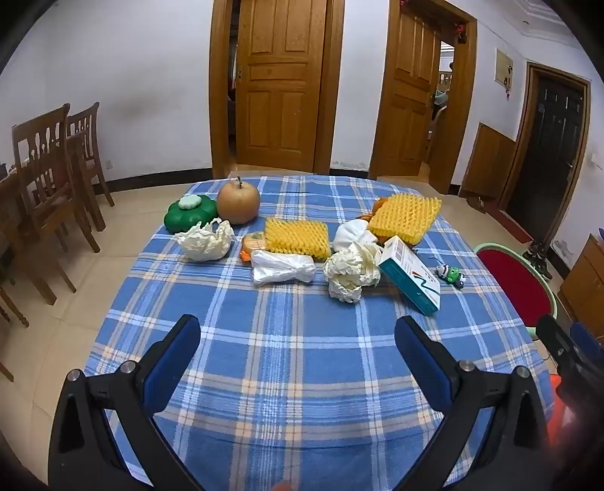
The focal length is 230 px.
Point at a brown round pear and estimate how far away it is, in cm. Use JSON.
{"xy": [239, 204], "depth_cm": 31.6}
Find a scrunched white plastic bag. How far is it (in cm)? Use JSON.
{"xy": [283, 268], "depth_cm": 24.9}
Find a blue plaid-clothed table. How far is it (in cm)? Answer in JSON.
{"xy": [302, 359], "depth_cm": 18.8}
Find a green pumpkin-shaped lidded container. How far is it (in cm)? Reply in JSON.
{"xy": [191, 215], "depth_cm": 31.7}
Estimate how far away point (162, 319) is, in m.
0.202
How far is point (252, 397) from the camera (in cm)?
15.6
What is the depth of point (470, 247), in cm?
34.5
